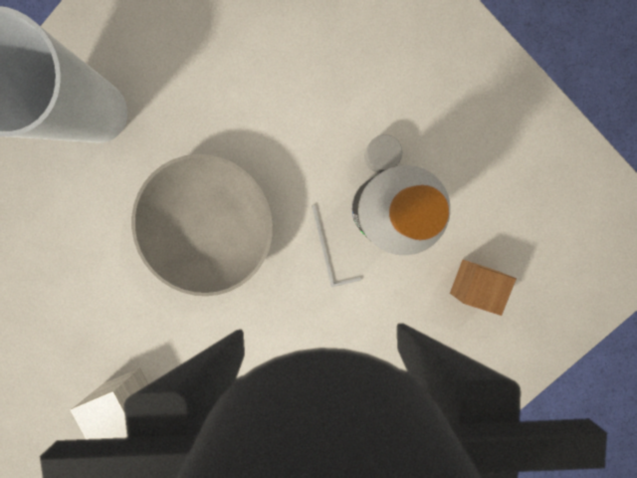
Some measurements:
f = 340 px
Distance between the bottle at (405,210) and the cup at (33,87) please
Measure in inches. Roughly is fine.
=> 12 inches
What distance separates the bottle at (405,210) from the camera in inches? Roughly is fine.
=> 7 inches
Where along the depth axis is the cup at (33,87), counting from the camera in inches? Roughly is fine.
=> 10 inches
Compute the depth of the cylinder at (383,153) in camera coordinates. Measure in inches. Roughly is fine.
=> 11 inches
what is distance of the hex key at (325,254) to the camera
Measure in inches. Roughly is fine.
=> 12 inches
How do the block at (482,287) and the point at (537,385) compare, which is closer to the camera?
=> the block at (482,287)
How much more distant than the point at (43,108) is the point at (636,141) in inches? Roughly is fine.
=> 27 inches
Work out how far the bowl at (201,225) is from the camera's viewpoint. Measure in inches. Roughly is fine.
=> 12 inches
